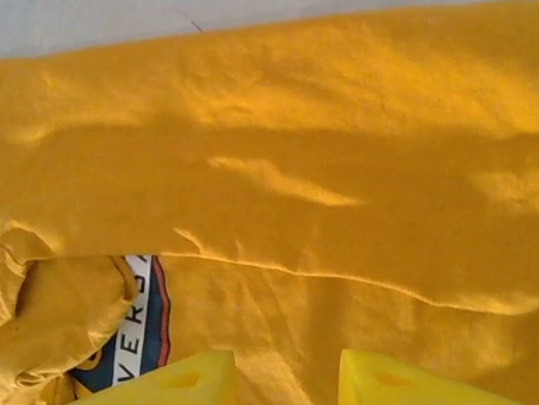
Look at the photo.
**Question:** In the camera view, is neither 'the gripper is right of the logo at [130, 342]' nor 'the logo at [130, 342] is left of the gripper' false?
**Answer:** Yes.

**Question:** Would shifting the gripper slightly rightward, as seen by the camera, bring it nearer to the logo at [130, 342]?
**Answer:** No.

